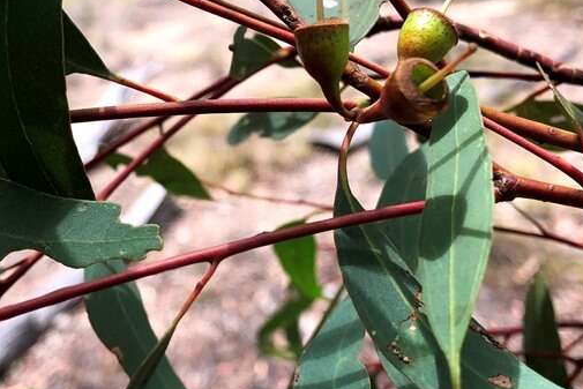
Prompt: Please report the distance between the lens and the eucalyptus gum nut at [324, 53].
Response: ~190 millimetres

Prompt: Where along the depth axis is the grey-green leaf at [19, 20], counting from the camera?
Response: ~202 millimetres

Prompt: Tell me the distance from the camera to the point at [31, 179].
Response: ~214 millimetres

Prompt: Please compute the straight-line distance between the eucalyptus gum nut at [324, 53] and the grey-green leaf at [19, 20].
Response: ~57 millimetres

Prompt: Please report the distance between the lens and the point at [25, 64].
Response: ~206 millimetres

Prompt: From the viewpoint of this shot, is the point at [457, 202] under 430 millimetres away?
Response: Yes

